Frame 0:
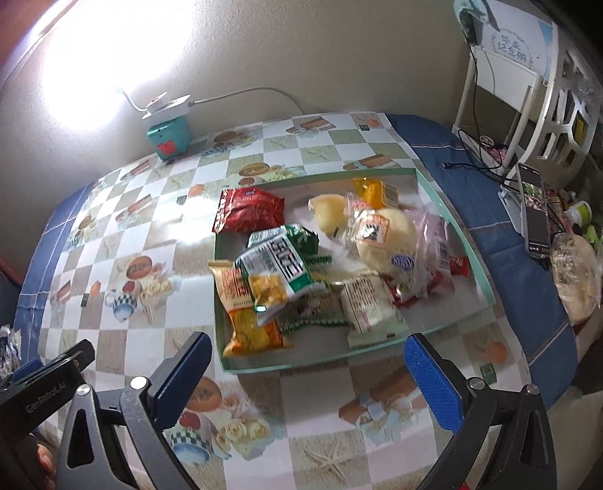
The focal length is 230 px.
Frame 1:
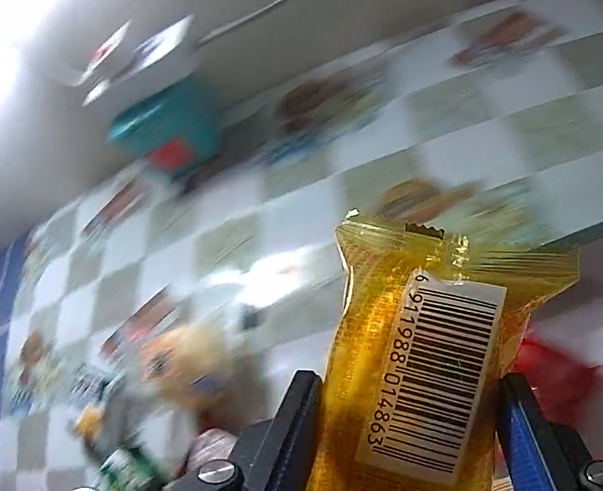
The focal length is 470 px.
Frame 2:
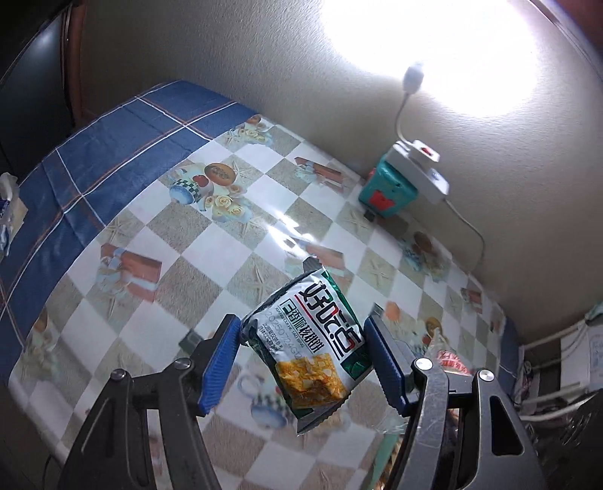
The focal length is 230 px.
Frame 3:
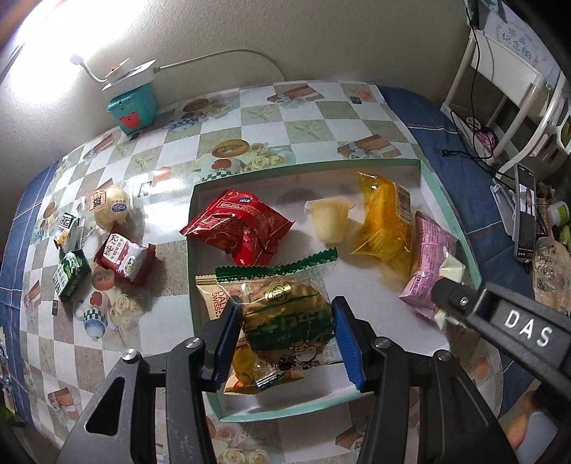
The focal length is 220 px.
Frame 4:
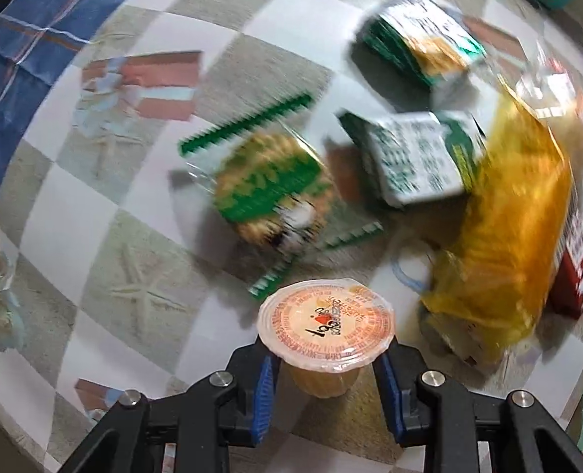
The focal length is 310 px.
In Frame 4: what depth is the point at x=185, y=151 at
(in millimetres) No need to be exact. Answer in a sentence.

The distance from the camera to the point at x=185, y=151 is 139 millimetres.

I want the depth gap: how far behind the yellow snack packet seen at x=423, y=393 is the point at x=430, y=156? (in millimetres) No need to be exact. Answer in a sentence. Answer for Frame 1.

The point at x=430, y=156 is farther from the camera than the yellow snack packet seen at x=423, y=393 by 227 millimetres.

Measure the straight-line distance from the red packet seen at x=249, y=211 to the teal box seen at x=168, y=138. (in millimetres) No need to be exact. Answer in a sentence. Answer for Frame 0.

The vector from the red packet seen at x=249, y=211 to the teal box seen at x=168, y=138 has a length of 335 millimetres.

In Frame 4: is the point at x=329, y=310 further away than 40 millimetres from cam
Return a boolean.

True

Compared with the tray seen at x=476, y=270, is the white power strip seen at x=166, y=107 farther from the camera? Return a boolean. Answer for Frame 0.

True

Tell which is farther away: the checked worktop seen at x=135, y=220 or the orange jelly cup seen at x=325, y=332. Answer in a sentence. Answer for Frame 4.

Between the checked worktop seen at x=135, y=220 and the orange jelly cup seen at x=325, y=332, the greater distance from the camera belongs to the checked worktop.

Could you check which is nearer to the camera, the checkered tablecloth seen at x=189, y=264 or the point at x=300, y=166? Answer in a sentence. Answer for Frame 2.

Checking the checkered tablecloth seen at x=189, y=264 against the point at x=300, y=166, the one with less depth is the checkered tablecloth seen at x=189, y=264.

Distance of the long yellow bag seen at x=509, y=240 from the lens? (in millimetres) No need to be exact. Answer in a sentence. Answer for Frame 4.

From where the picture was taken, the long yellow bag seen at x=509, y=240 is about 90 millimetres away.

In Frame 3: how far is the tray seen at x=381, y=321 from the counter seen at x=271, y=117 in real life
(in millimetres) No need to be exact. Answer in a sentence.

The counter seen at x=271, y=117 and the tray seen at x=381, y=321 sit about 329 millimetres from each other.

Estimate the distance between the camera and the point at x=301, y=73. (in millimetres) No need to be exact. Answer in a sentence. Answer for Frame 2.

Relative to the camera, the point at x=301, y=73 sits at a depth of 329 millimetres.

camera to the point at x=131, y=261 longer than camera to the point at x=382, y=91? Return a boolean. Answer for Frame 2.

False

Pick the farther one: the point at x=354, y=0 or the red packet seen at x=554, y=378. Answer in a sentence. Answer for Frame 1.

Depth comparison of the point at x=354, y=0 and the red packet seen at x=554, y=378: the farther is the point at x=354, y=0.

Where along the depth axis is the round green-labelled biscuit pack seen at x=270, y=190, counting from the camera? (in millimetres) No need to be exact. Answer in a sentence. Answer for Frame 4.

Seen from the camera, the round green-labelled biscuit pack seen at x=270, y=190 lies at a depth of 127 millimetres.

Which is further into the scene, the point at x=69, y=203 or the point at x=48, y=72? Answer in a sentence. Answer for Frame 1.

In terms of distance to the camera, between the point at x=69, y=203 and the point at x=48, y=72 the larger belongs to the point at x=69, y=203.

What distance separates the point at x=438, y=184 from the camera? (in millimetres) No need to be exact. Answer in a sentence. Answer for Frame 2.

The distance from the camera to the point at x=438, y=184 is 314 millimetres.

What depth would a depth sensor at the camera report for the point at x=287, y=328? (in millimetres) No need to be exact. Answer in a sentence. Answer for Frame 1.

The range from the camera to the point at x=287, y=328 is 318 millimetres.

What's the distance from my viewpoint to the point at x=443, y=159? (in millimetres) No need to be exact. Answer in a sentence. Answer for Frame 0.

The point at x=443, y=159 lies at roughly 379 millimetres from the camera.

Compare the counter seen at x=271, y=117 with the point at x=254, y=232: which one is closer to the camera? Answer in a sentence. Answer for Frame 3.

Of the point at x=254, y=232 and the counter seen at x=271, y=117, the one nearer the lens is the point at x=254, y=232.

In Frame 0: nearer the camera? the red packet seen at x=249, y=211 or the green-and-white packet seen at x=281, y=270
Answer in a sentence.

From the camera's viewpoint, the closer of the red packet seen at x=249, y=211 and the green-and-white packet seen at x=281, y=270 is the green-and-white packet.

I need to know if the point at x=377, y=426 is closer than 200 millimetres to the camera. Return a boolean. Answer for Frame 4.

True

